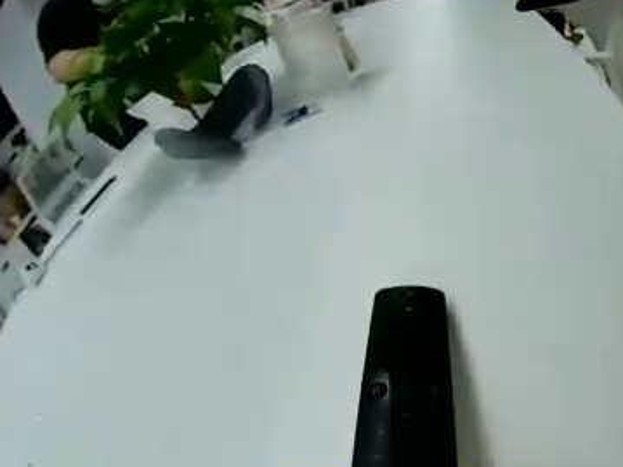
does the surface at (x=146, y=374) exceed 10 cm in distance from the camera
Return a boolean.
True
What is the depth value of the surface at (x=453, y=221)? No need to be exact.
It's roughly 23 cm from the lens.
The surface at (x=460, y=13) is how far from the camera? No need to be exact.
I'd say 65 cm.
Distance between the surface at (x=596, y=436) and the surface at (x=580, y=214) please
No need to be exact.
~14 cm
